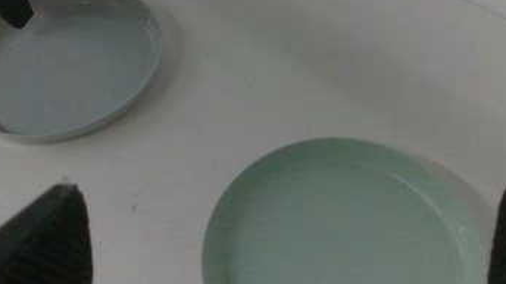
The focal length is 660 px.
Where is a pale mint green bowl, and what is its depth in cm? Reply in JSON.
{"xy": [341, 242], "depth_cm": 48.1}
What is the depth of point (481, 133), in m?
0.545
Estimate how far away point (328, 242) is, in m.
0.481
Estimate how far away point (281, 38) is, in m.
0.624
